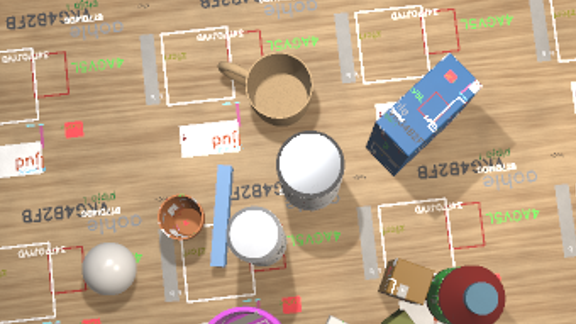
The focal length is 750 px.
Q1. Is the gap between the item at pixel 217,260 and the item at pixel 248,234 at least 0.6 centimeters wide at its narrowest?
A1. Yes

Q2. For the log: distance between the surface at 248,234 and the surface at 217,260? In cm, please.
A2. 12.0 centimeters

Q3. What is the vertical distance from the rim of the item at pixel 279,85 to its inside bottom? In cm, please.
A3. 5.9 centimeters

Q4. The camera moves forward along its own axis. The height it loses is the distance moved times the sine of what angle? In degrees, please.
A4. 80°

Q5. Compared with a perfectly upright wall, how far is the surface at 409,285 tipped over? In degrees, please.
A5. 90°

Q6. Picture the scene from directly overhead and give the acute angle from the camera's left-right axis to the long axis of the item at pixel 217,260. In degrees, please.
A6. 86°

